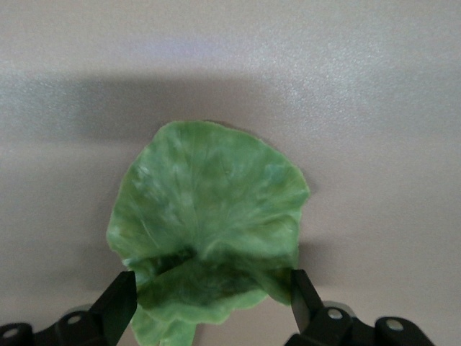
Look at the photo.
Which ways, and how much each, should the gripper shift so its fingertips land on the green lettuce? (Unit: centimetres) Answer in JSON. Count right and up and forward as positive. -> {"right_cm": -0.4, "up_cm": 3.6, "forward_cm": -1.5}
